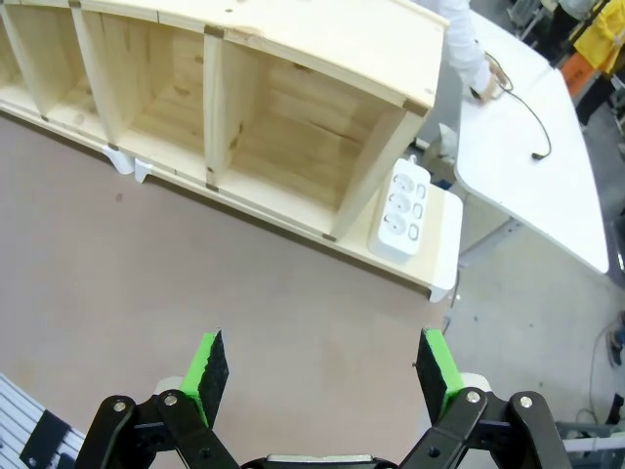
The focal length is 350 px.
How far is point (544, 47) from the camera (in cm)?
300.1
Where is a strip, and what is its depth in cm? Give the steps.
Location: (399, 210)
Edges: (379, 204), (425, 218)
Span in pixels = sqrt((425 - 379)^2 + (218 - 204)^2) = 48 px
Actual span ≈ 7.8 cm
Depth = focal length * actual span / span in pixels = 350 * 7.8 / 48 = 56.9 cm
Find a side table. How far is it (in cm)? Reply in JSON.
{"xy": [527, 210], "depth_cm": 77.0}
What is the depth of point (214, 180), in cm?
49.0
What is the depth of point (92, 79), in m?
0.372
